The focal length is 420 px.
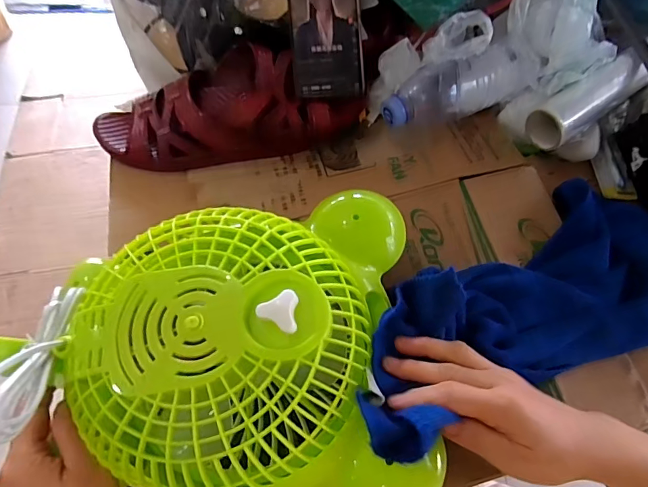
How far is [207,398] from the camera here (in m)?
0.244

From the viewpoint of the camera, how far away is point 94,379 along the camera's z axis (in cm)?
26.0

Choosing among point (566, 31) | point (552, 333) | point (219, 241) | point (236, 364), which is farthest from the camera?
point (566, 31)

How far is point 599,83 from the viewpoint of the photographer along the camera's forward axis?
0.452 m

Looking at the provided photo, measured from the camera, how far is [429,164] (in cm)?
47.2

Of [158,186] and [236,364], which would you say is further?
[158,186]

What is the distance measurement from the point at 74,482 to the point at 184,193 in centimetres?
29.5

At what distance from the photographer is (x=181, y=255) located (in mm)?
283

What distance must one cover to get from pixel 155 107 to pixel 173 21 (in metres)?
0.095

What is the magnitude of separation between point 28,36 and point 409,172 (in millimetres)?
2068

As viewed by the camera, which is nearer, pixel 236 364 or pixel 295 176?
pixel 236 364

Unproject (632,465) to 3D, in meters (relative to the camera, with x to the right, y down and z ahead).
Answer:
(0.207, 0.148, 0.249)

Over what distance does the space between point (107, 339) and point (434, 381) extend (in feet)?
0.685

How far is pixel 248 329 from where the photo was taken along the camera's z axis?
0.258 m

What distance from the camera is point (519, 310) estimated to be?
348 mm

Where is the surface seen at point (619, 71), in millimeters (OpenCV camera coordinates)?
(330, -191, 453)

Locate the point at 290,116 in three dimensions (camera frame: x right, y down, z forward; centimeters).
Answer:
(-3.2, -13.3, 47.5)

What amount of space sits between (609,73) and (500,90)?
11.8 cm

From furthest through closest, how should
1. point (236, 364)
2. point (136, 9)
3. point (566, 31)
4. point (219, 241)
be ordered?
point (136, 9) → point (566, 31) → point (219, 241) → point (236, 364)

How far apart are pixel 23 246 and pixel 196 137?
1197 mm

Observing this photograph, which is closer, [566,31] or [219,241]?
[219,241]

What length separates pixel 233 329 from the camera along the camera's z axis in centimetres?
25.7

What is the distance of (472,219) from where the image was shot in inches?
16.75
